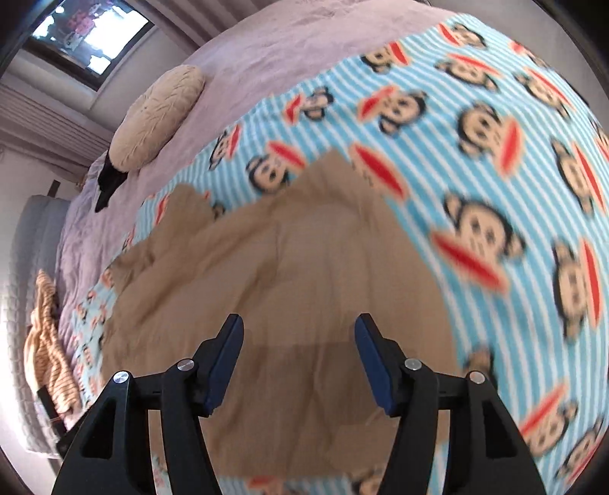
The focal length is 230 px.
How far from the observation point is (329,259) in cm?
17.1

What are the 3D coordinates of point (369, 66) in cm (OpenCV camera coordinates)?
(9.8, -26.6, 22.9)

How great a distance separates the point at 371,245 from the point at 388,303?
4.4 cm

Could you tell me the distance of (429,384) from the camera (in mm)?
61

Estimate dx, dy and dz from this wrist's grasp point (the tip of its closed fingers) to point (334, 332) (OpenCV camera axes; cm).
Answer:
(2.3, 1.2, 2.2)

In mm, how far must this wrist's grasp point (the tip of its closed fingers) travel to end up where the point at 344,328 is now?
37

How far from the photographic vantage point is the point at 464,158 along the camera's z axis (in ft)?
0.520

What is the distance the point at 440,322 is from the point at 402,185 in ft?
0.407

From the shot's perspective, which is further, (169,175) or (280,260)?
(169,175)

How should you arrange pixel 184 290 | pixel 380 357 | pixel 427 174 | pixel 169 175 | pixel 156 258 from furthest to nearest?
pixel 169 175 → pixel 156 258 → pixel 184 290 → pixel 427 174 → pixel 380 357

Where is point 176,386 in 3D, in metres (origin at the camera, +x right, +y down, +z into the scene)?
(-0.040, 0.041, 0.061)

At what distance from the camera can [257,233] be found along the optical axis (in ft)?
0.679

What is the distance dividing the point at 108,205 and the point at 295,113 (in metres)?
0.776

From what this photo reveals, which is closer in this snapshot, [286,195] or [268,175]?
[286,195]

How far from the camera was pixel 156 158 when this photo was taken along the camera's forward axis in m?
0.468

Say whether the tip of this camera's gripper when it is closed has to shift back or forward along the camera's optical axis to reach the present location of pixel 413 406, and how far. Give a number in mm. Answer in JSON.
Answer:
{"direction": "back", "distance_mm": 76}

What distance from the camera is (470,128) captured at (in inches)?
6.05

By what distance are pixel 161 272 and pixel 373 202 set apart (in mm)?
225

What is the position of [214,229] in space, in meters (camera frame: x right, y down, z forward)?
(-0.083, -0.031, 0.223)

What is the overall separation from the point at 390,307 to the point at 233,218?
161 mm

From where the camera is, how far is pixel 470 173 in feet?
0.511

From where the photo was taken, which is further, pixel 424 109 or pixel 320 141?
pixel 320 141

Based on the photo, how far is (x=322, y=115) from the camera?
0.247 meters

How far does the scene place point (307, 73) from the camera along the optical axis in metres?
0.289

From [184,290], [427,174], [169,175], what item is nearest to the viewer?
[427,174]

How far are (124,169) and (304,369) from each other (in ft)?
2.232

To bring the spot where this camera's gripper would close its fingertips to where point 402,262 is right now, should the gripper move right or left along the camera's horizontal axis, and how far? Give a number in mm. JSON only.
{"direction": "right", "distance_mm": 72}
